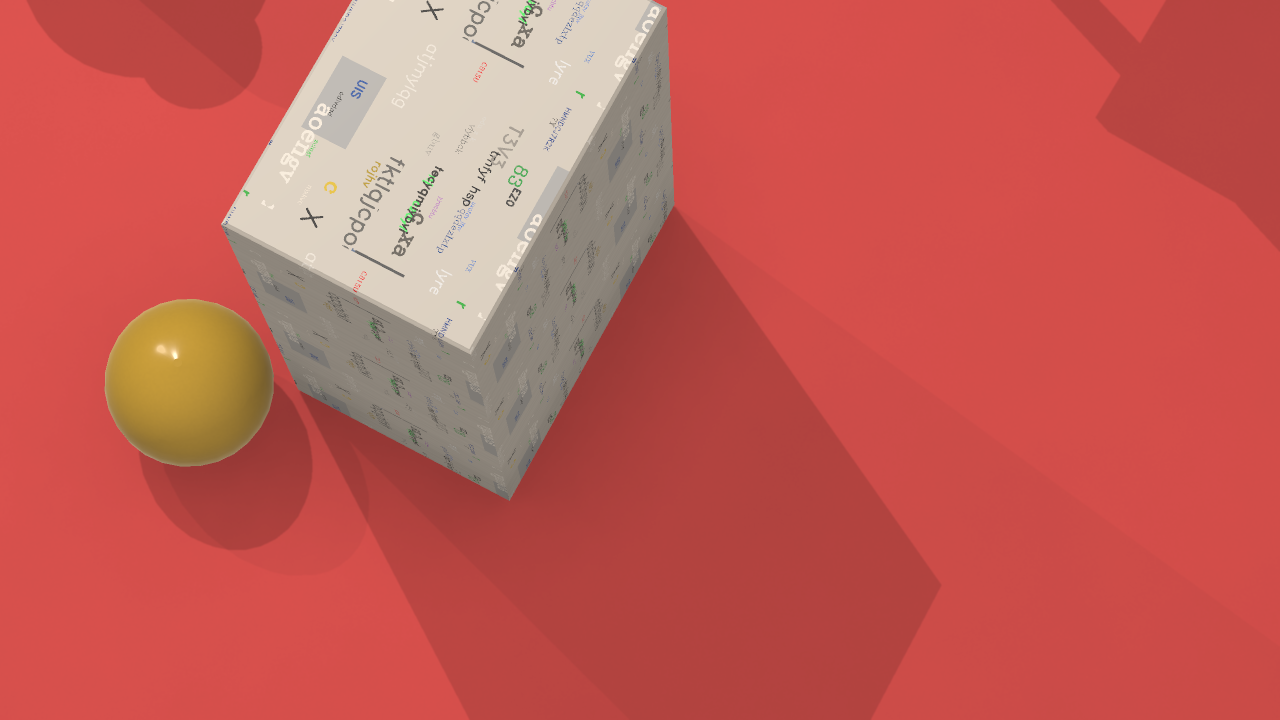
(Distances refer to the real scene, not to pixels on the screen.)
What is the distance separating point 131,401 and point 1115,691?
0.259 meters

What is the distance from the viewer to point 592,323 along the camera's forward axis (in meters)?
0.945

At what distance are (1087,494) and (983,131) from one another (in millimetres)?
101

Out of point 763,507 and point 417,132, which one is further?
point 763,507

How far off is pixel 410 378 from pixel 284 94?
0.145 meters

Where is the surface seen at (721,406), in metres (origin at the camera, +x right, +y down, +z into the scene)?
(0.021, 0.012, 0.965)

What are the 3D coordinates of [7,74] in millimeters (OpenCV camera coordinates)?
(-169, -76, 991)

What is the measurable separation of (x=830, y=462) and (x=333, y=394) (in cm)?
12.9

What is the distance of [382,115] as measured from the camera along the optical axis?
2.692ft

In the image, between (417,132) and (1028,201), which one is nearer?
(417,132)

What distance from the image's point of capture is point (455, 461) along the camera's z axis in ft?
3.103

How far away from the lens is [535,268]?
83.1 centimetres

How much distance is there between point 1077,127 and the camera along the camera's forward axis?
3.220ft

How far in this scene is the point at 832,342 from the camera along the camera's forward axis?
38.13 inches

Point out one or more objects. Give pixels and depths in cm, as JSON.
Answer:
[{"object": "box", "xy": [460, 215], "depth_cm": 81.5}]

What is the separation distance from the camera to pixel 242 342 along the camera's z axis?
3.070ft

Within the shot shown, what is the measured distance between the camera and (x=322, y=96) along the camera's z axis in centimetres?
82.2

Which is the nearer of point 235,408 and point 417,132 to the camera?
point 417,132
